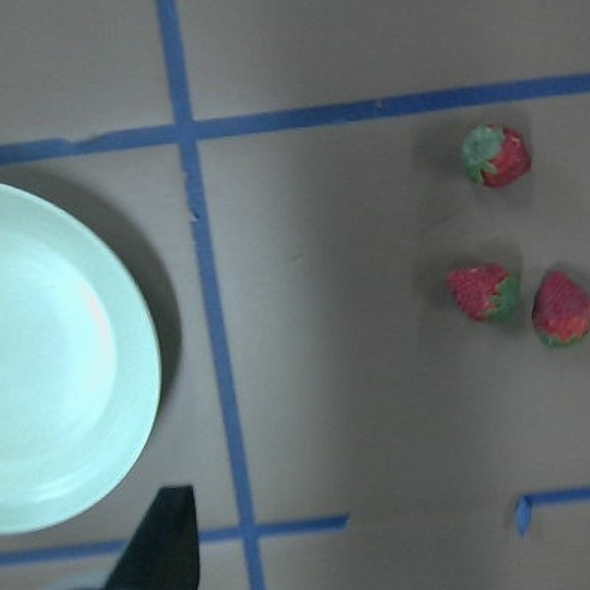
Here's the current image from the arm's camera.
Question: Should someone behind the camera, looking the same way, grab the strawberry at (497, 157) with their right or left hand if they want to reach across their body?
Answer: left

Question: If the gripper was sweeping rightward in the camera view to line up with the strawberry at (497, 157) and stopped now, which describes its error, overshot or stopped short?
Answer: stopped short

